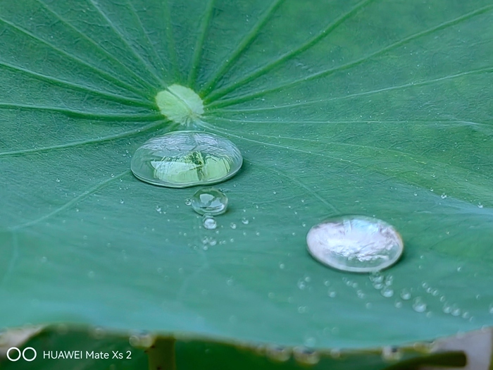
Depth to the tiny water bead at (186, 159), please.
approximately 0.159 m
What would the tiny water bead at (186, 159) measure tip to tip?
approximately 0.020 m
